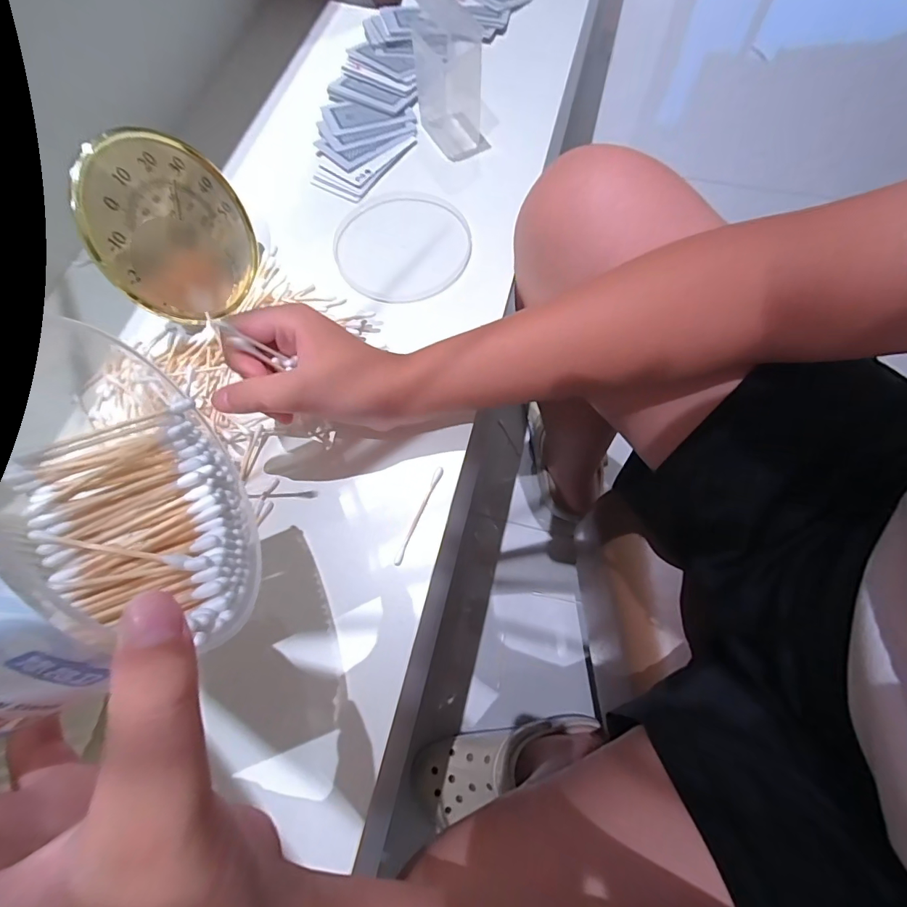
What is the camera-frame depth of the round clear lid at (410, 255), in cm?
39.0
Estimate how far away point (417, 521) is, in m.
0.296
